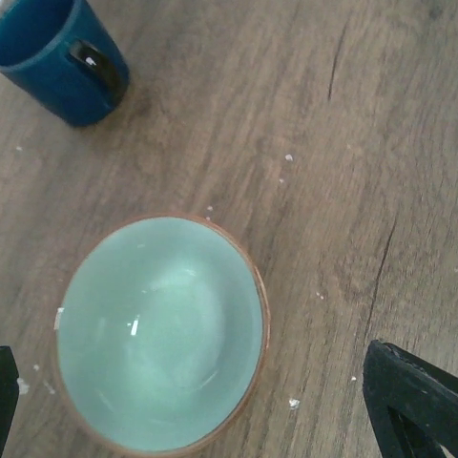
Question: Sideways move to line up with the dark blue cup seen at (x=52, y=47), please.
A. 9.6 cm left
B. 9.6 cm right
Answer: A. 9.6 cm left

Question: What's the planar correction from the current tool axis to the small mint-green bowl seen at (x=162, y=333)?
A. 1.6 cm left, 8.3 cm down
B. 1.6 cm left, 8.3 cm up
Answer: A. 1.6 cm left, 8.3 cm down

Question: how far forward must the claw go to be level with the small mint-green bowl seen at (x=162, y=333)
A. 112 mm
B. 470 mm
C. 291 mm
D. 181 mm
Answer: A. 112 mm

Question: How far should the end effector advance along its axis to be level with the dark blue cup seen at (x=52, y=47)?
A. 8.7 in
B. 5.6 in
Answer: A. 8.7 in

